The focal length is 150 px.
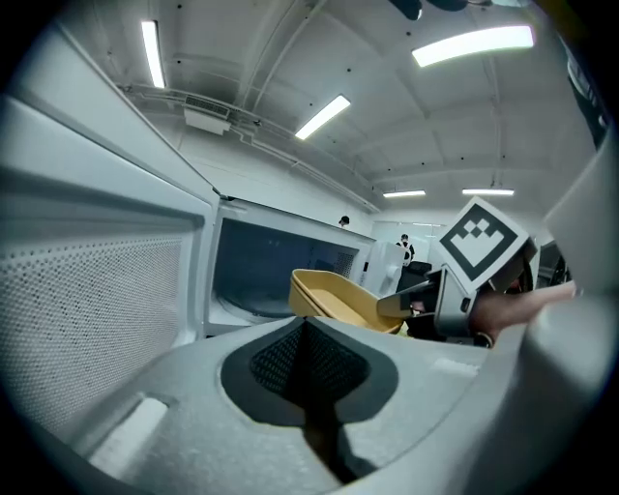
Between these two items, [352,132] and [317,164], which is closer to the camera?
[352,132]

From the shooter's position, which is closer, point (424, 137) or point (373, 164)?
point (424, 137)

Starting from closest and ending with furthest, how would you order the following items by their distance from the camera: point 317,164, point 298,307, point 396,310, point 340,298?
point 396,310 < point 298,307 < point 340,298 < point 317,164

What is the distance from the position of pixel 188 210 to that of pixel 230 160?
370.5cm

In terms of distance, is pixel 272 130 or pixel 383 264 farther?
pixel 272 130

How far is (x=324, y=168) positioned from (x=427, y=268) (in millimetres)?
3348

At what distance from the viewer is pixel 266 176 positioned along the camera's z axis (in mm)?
3280

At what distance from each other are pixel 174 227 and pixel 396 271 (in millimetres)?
396

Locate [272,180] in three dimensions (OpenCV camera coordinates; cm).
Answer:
(-88.5, -161.6, 336.6)

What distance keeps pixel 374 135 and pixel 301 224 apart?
3.947m

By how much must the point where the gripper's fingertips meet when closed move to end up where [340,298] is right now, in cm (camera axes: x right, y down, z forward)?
(5.3, 4.6, 15.2)

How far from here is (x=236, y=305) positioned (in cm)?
27.9

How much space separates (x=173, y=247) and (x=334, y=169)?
171.40 inches

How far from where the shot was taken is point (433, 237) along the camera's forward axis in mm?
3538

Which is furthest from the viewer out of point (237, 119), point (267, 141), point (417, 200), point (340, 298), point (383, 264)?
point (417, 200)

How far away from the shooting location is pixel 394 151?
3.078 meters

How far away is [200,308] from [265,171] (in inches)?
146.54

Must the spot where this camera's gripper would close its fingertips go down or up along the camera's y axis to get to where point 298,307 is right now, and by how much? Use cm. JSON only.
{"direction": "down", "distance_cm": 3.4}

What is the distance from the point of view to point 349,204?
186.76 inches

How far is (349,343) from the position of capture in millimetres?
69

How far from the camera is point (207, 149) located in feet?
8.219

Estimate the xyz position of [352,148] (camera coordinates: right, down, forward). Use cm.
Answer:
(119.9, -264.4, 344.1)

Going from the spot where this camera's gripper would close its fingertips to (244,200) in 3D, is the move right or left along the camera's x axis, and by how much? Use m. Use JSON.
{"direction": "left", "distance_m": 0.107}

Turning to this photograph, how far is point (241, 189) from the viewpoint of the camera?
3.043 metres

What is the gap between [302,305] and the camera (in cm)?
18.7

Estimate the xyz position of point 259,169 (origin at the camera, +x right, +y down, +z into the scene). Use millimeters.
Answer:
(-1162, -1828, 3176)

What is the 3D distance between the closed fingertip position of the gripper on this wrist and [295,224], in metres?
0.168
